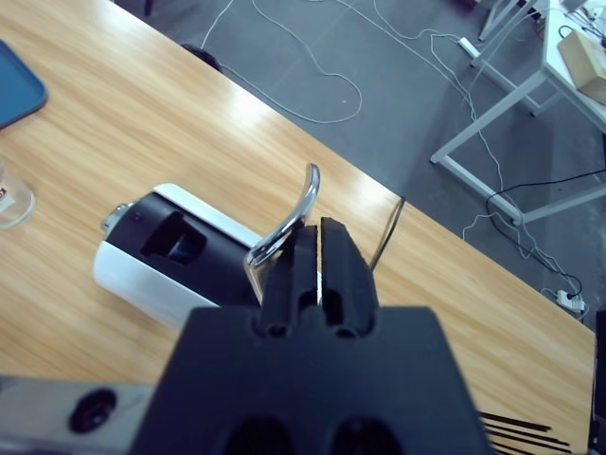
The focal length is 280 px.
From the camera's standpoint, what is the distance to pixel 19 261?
13.62 inches

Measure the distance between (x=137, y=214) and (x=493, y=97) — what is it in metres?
2.921

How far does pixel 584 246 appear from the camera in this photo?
2.068m

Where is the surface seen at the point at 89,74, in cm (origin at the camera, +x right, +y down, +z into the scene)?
(-36.9, -27.8, 45.8)

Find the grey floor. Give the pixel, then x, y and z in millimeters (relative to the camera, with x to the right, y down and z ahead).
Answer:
(379, 65), at (474, -1213, 1944)

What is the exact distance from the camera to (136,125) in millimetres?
458

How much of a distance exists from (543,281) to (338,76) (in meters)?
1.850

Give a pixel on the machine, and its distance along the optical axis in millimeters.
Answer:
(166, 262), 204 millimeters

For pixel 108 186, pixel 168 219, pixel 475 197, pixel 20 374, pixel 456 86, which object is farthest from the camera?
pixel 456 86

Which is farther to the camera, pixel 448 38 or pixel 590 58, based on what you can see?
pixel 448 38

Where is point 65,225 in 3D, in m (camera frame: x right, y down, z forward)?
(-0.333, -0.021, 0.378)

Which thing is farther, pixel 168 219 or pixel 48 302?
pixel 48 302

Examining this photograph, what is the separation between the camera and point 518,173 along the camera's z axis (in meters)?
2.065

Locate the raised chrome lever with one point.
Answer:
(289, 223)

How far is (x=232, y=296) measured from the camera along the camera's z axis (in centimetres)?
21.1

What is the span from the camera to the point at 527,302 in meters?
0.614

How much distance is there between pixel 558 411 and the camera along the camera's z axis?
1.798 feet

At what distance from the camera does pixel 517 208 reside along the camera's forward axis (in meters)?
1.908

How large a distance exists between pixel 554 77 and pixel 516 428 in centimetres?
136.4

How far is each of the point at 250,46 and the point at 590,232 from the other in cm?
281.3
